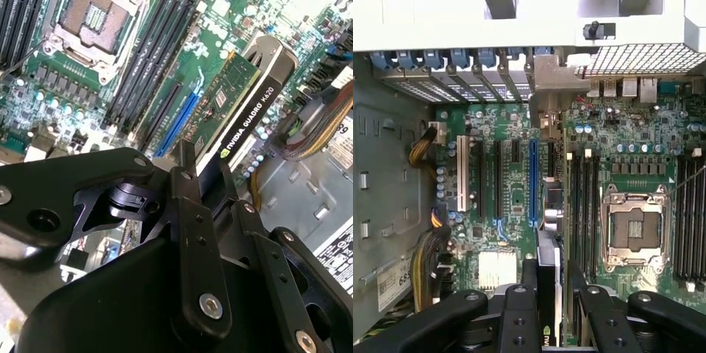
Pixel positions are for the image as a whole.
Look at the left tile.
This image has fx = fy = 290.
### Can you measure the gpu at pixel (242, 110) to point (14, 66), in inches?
9.7 in

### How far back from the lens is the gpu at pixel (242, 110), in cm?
13.9 cm

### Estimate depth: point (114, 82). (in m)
0.298 m

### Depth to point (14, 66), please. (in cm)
28.1 cm

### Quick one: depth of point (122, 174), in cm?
9.8 cm

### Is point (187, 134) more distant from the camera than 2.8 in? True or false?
true

